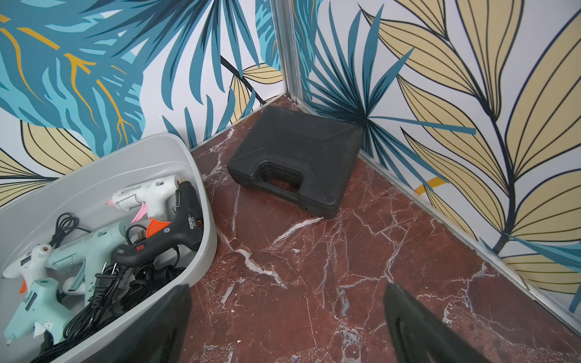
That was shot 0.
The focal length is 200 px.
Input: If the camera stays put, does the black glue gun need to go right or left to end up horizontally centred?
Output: Right.
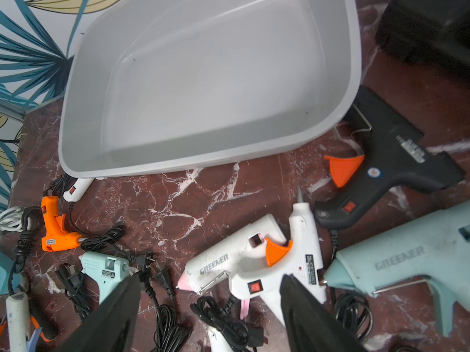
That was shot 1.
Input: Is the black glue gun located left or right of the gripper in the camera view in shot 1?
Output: Right.
